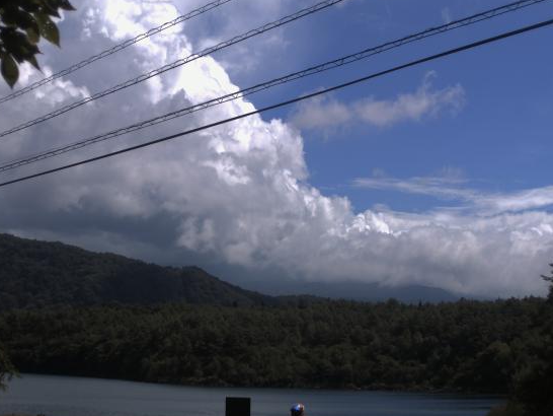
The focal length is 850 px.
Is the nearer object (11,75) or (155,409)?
(11,75)

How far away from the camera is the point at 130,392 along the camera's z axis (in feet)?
228

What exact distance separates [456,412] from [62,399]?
26.3 metres

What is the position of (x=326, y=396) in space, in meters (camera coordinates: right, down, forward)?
(4.52, 16.96, 77.43)

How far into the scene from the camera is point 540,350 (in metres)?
35.9

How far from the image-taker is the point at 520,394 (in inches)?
1341

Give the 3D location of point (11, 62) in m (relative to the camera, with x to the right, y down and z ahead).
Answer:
(-1.39, -0.76, 4.47)

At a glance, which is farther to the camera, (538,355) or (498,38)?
(538,355)

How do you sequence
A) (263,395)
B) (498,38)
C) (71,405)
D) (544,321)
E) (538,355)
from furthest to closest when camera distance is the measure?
(263,395), (71,405), (544,321), (538,355), (498,38)

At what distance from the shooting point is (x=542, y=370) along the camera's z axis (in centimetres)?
3363

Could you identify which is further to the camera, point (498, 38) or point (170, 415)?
point (170, 415)

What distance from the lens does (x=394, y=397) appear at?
79.7 meters

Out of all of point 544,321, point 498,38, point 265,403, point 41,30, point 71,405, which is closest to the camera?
point 41,30

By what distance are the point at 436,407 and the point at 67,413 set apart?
98.8 ft

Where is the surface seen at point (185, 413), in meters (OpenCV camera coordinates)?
(-4.79, 10.83, 45.19)

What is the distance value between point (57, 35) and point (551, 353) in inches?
1260

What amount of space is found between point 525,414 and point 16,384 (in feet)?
183

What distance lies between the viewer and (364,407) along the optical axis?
199ft

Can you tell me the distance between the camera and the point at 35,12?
4417 millimetres

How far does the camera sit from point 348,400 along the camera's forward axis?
7075 cm

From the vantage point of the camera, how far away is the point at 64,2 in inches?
176

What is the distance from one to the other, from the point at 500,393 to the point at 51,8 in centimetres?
7501

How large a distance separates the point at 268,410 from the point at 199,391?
28.7 m
